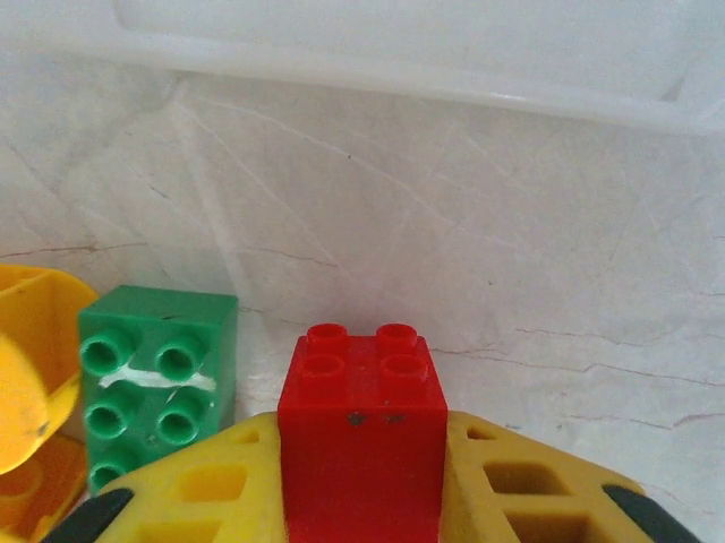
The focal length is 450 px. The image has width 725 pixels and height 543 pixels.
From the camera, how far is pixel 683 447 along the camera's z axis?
5.25 inches

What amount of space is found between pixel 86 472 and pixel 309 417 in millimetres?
81

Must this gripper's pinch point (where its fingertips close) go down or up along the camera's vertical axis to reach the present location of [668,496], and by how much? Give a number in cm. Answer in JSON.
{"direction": "down", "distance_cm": 3.5}

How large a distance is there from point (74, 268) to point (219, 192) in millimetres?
43

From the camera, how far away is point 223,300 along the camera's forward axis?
113mm

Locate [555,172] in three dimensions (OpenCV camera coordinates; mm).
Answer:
(49, -25, 109)

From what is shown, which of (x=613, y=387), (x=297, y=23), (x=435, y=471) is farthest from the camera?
(x=613, y=387)

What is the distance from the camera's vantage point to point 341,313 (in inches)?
4.67

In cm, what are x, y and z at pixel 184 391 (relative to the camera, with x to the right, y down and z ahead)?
(-3.9, 2.7, 10.0)

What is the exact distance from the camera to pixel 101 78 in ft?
0.331

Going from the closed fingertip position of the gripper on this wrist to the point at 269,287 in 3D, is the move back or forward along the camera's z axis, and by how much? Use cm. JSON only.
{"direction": "forward", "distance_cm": 2.3}

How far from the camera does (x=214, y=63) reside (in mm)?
101

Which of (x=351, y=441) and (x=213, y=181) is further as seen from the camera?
(x=213, y=181)

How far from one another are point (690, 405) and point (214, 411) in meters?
0.134

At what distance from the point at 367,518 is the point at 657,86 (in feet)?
0.379

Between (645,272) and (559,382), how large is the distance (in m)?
0.038

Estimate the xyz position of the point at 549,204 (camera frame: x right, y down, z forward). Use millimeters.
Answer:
(48, -17, 112)

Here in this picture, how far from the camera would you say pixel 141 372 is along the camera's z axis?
9.8 centimetres

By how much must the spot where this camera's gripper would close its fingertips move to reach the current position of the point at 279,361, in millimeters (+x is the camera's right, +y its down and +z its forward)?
(-23, -11, 29)

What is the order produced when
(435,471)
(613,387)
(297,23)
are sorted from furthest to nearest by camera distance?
1. (613,387)
2. (297,23)
3. (435,471)

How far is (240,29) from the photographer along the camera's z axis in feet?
0.324

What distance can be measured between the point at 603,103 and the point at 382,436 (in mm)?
92

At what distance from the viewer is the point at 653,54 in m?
0.102

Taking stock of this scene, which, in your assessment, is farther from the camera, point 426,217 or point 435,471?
point 426,217

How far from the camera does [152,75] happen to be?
3.98 inches

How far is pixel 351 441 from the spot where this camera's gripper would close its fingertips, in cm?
1.5

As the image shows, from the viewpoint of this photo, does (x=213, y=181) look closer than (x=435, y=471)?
No
